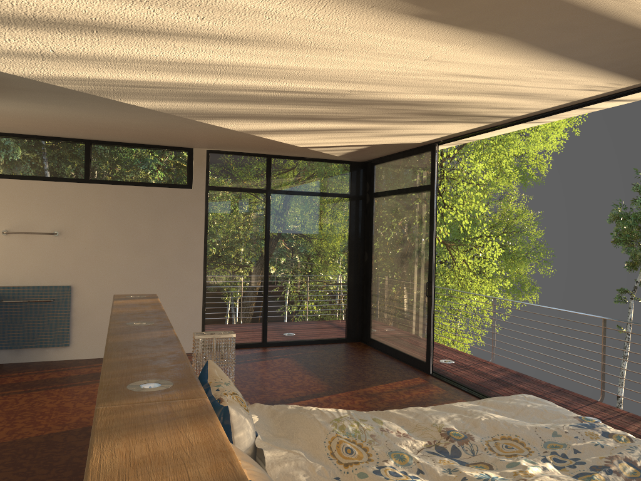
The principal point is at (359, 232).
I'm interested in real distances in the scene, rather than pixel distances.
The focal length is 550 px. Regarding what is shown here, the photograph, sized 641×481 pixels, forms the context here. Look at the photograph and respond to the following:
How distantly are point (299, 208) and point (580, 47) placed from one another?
5.34 meters

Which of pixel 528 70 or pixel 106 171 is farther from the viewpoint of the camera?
pixel 106 171

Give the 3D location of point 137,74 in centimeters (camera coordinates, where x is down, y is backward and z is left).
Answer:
(-54, -190, 76)

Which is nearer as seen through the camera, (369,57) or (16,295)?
(369,57)

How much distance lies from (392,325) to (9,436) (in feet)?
13.4

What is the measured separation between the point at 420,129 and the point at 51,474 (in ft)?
11.5

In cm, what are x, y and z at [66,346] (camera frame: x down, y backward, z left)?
(126, -614, 325)

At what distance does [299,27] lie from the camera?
5.26ft

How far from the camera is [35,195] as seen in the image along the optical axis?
6034mm

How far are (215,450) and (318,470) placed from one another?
2.62 feet

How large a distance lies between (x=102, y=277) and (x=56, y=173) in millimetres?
1265

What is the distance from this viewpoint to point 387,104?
3.11 metres

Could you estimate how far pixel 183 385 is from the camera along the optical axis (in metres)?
1.80

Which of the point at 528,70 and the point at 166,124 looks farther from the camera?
the point at 166,124

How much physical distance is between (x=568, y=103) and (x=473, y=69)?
1869 millimetres

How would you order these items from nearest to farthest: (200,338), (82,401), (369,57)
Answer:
1. (369,57)
2. (200,338)
3. (82,401)

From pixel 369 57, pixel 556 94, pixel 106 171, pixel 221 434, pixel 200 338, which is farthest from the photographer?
pixel 106 171

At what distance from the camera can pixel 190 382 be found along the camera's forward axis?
1.84 metres

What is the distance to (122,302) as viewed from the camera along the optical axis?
3770 millimetres

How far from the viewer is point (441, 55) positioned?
2.13 metres

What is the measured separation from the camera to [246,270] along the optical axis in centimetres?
704

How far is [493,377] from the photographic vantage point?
5.86m

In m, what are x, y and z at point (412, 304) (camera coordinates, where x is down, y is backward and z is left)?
(0.82, -6.32, -0.61)
